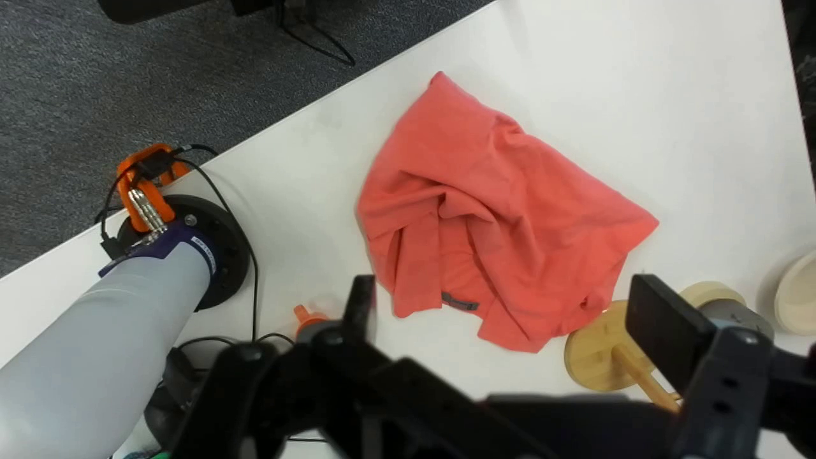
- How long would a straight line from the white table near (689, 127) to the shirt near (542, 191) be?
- roughly 219 millimeters
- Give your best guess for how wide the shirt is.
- roughly 269 millimeters
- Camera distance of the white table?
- roughly 627 millimeters
